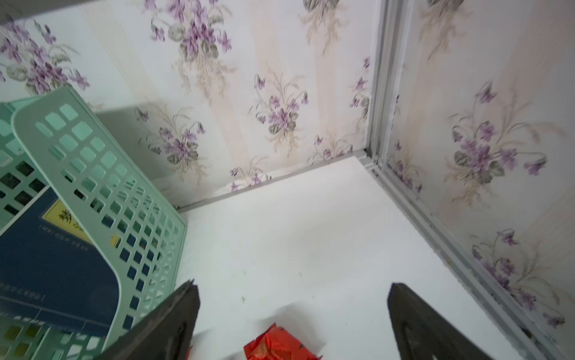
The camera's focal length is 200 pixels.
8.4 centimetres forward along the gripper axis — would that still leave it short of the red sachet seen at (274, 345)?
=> no
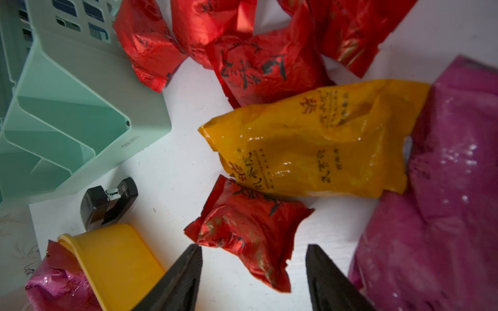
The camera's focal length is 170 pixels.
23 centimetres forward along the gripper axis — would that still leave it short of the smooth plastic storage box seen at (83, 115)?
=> no
